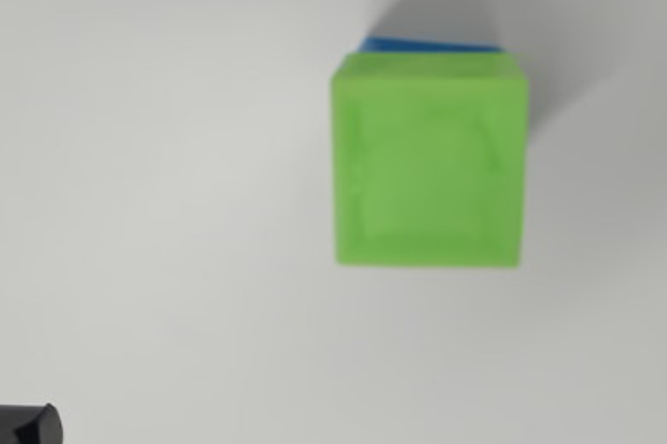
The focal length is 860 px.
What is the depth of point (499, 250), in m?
0.248
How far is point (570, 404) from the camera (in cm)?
37.8
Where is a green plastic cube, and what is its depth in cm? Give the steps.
Pixel: (431, 125)
Edges: (334, 159), (523, 159)
Apparent size = 523 - 334 = 189 px
Real size ~ 5.3 cm
Distance from the camera = focal length * real size / apparent size = 860 * 5.3 / 189 = 24.1 cm
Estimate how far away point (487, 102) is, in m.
0.235
